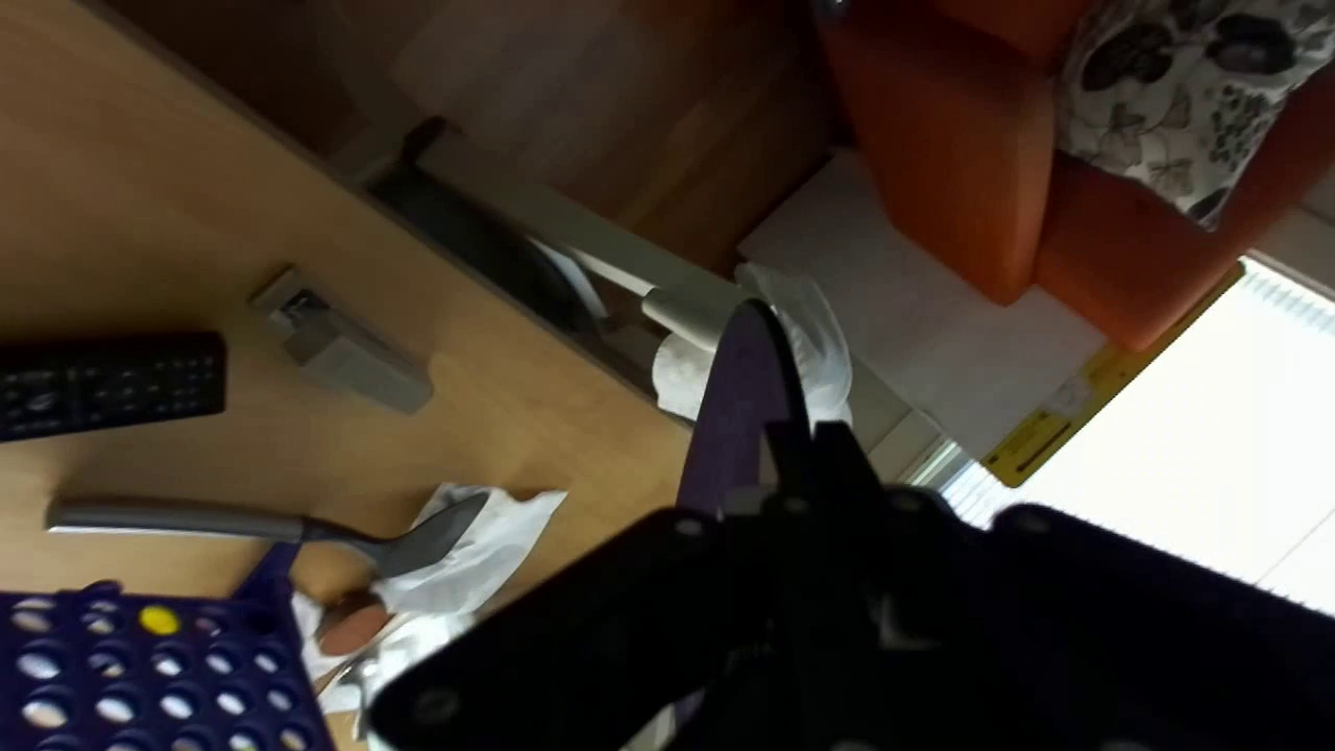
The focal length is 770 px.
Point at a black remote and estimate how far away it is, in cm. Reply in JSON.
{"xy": [95, 384], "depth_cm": 43.9}
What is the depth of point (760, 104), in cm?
170.0
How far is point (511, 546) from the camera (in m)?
0.788
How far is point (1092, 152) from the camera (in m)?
1.345
